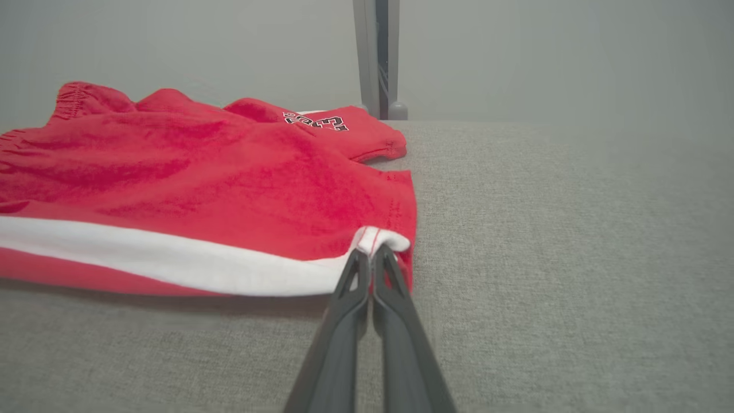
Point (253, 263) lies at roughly 13.9 cm from the camera.
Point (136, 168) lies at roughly 18.3 cm from the camera.
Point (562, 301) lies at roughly 15.0 cm from the camera.
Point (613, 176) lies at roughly 20.5 cm from the camera.
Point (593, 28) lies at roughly 38.3 cm from the camera.
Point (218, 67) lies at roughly 50.6 cm from the camera.
